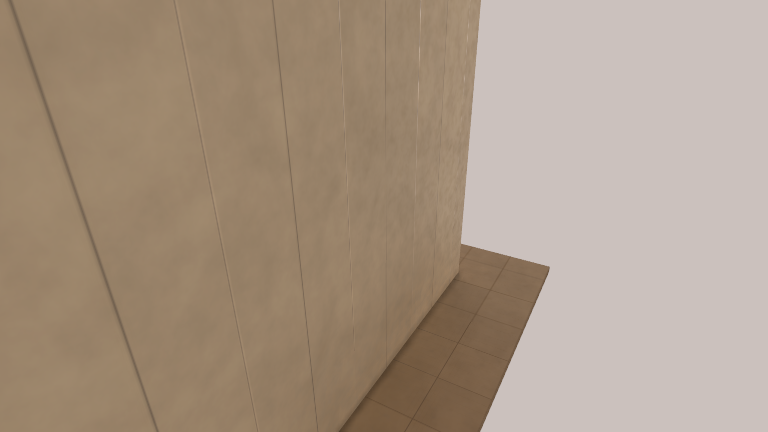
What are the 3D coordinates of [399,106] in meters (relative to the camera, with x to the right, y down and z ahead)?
(0.066, -0.470, 1.925)

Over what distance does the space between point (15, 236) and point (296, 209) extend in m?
0.767

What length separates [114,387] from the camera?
1021mm

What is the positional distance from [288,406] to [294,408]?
49 millimetres

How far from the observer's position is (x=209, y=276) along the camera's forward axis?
3.927 ft

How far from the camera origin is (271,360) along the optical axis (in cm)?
152.2

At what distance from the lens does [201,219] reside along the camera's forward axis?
44.57 inches

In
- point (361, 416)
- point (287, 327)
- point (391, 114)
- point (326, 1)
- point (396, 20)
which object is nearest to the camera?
point (326, 1)

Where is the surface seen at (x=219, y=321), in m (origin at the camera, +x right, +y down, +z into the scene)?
(-0.464, 0.298, 1.266)

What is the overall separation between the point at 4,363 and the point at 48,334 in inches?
3.05

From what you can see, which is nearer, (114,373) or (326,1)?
(114,373)

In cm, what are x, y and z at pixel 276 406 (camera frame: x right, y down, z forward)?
(-38.6, 68.3, 161.0)

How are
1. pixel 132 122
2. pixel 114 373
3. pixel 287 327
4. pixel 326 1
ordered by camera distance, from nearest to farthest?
1. pixel 132 122
2. pixel 114 373
3. pixel 326 1
4. pixel 287 327

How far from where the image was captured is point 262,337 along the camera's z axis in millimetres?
1452

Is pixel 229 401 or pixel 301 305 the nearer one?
pixel 229 401

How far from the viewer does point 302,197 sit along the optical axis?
1.474m

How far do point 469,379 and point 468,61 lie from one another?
5.727 ft

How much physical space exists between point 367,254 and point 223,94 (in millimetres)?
1033

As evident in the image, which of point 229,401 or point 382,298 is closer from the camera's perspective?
point 229,401

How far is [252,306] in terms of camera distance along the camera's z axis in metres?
1.376

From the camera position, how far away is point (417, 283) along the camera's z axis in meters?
2.598

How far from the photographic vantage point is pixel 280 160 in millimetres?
1341

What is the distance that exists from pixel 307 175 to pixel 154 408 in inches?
30.63
